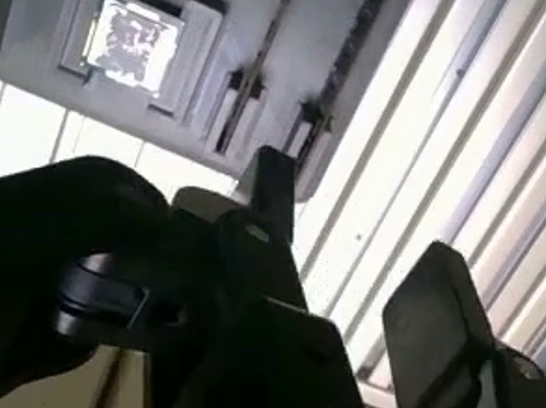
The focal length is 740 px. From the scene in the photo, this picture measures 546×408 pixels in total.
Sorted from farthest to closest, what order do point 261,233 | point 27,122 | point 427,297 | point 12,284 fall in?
point 27,122, point 427,297, point 261,233, point 12,284

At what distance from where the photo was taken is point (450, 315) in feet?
0.432

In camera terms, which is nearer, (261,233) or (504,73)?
(261,233)

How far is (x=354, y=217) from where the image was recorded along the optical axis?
0.384 metres

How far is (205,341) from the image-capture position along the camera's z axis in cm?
10.4

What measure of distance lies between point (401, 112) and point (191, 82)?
102mm

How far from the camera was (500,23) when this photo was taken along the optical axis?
1.116 ft

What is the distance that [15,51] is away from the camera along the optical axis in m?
0.350

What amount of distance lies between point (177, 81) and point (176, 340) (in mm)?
252

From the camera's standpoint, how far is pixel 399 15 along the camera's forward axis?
33.5 cm

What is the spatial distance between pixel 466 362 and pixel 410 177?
0.845ft

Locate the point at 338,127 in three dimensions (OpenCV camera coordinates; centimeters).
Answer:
(3.2, -3.6, 35.8)

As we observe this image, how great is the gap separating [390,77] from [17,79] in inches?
6.87

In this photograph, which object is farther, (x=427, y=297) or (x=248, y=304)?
(x=427, y=297)

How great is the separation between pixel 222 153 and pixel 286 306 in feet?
0.821

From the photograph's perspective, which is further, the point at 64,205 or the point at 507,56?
the point at 507,56

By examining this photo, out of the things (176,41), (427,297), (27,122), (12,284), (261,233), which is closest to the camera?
(12,284)

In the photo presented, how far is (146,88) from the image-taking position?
0.347 meters

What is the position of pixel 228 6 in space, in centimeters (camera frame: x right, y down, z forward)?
(-1.9, -8.7, 33.6)

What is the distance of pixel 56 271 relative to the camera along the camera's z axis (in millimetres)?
95

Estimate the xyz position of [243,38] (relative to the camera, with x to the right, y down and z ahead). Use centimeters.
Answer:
(-1.3, -7.4, 34.1)

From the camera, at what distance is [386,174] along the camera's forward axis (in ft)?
1.226
